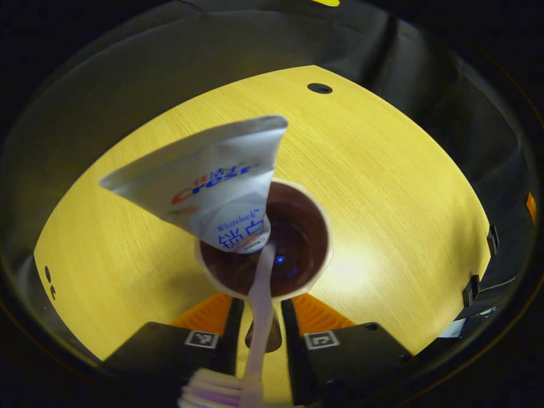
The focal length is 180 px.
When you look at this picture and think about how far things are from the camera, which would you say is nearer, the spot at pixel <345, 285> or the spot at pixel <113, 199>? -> The spot at pixel <345, 285>
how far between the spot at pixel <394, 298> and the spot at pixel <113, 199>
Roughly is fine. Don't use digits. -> Forty-four centimetres
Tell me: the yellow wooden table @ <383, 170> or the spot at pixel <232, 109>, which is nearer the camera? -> The yellow wooden table @ <383, 170>
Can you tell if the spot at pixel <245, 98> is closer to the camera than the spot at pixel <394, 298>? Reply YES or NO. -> NO
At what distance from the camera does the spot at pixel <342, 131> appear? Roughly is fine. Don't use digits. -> Twenty-six centimetres
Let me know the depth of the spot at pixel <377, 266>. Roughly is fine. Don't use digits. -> Eighteen centimetres
